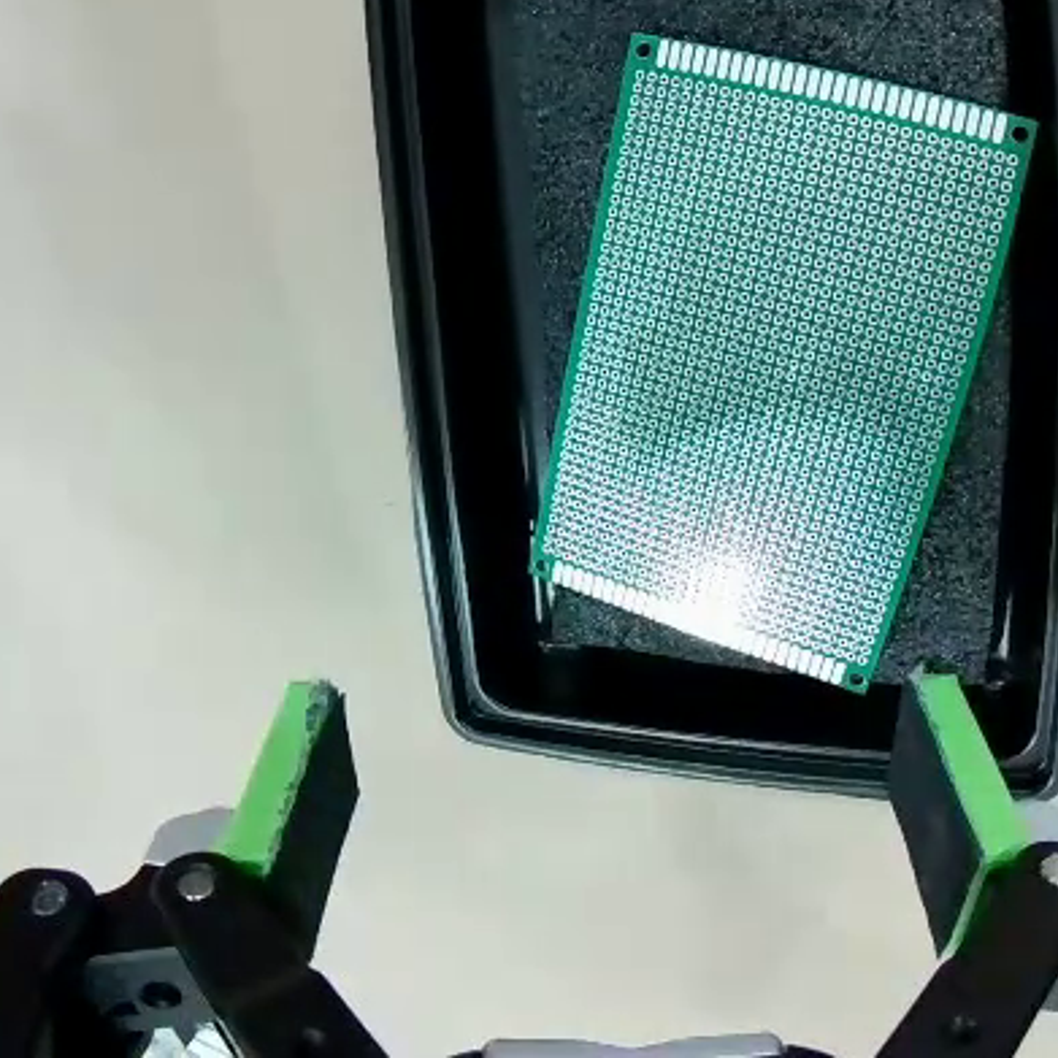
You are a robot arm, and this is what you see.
- Does the green PCB surpass 100 mm in width? Return JSON.
- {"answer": false}
- The green PCB at x=783, y=355 from the shallow black tray at x=418, y=304, distance? Give it in millimeters. Return JSON.
- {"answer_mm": 75}
- The green PCB — depth? Give it in millimeters. Return JSON.
- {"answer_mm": 189}
